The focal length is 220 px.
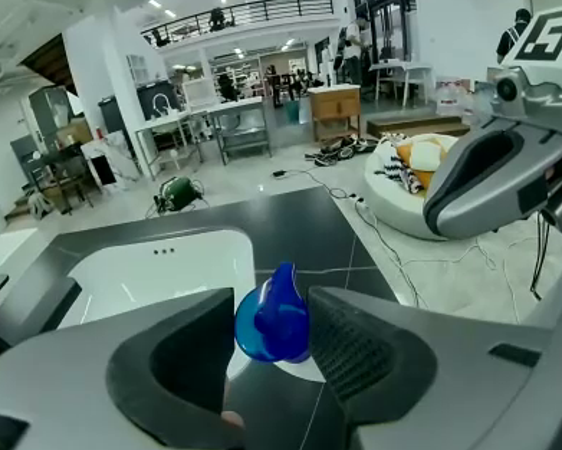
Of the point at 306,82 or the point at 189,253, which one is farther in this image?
the point at 306,82

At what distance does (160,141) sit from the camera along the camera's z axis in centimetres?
280.2

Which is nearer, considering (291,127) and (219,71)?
(291,127)

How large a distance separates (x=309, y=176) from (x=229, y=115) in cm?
158.2

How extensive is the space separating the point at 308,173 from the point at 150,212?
1.80 meters

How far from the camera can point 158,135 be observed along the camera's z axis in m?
2.75

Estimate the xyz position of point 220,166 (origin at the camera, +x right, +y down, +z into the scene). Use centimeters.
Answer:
(-84.9, -81.5, 289.5)

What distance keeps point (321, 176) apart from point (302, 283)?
6.844 feet

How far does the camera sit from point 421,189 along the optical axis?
1375mm

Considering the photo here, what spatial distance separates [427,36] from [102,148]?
5945mm

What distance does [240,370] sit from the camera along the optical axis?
0.760ft

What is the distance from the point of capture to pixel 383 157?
1.53 metres

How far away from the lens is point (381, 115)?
309.9cm

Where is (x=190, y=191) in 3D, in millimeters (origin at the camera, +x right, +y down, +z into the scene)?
(-932, -322, 2110)

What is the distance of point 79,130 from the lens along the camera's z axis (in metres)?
2.48

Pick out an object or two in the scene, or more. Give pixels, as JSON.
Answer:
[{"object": "bottle", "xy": [275, 314]}]

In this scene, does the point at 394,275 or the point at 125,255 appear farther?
the point at 394,275

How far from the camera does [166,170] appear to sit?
2973 millimetres
